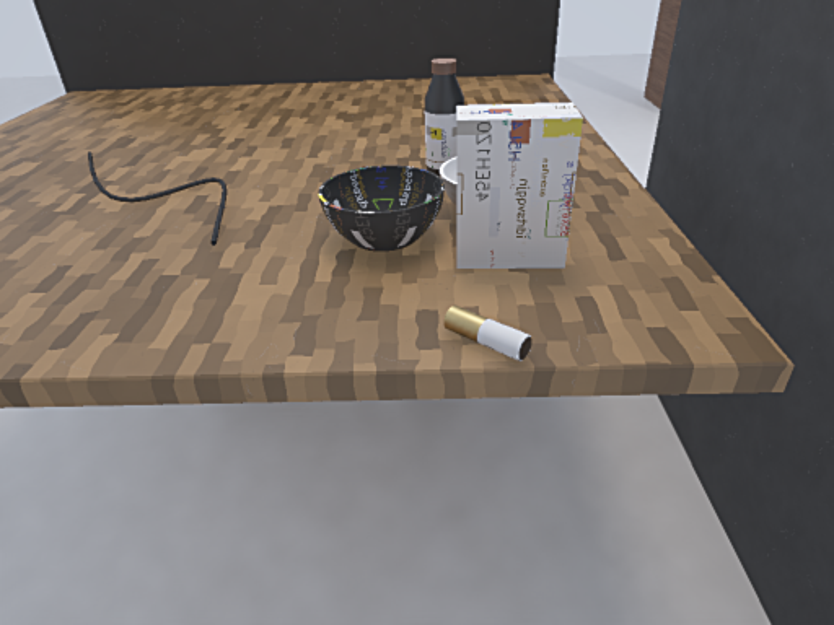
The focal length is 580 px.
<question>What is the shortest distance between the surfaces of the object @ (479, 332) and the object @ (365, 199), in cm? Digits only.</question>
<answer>12.3</answer>
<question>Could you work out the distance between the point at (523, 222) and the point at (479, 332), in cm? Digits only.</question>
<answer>13.8</answer>
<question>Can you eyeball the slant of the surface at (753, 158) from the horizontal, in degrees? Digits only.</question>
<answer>90</answer>
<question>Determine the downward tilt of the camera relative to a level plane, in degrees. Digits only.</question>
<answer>34</answer>
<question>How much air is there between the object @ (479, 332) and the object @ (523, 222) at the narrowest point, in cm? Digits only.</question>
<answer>9.0</answer>
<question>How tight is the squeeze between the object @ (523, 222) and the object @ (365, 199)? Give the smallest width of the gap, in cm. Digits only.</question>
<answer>1.8</answer>
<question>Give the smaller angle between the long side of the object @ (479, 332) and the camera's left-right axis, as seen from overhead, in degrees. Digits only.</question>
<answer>40</answer>
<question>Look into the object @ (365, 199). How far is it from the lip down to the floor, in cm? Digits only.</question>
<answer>5.3</answer>
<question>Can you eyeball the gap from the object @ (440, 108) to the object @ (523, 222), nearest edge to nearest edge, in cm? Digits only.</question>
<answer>19.0</answer>
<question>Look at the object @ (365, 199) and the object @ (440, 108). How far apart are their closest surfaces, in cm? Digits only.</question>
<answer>10.6</answer>
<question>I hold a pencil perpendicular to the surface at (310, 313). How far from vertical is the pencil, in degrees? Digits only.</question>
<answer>0</answer>
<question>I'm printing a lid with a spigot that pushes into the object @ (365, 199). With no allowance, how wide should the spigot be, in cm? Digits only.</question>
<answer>12.4</answer>
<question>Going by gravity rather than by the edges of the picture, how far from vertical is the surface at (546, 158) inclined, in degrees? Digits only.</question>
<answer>0</answer>
